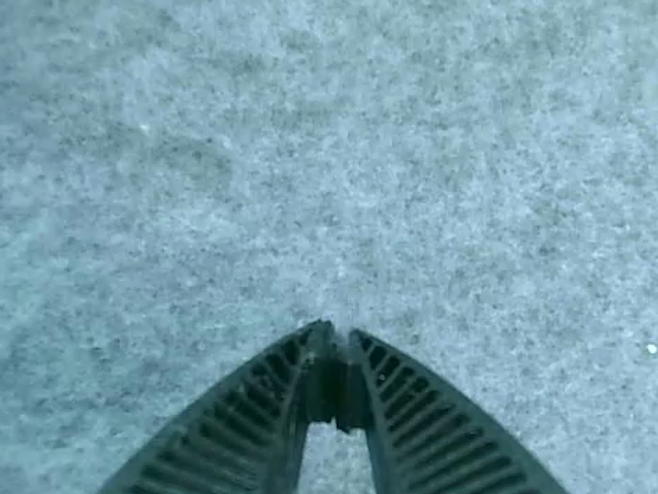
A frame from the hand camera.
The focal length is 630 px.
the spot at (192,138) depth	14.9 cm
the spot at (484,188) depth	14.8 cm
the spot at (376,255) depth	14.5 cm
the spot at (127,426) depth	14.0 cm
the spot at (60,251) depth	14.5 cm
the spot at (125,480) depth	8.8 cm
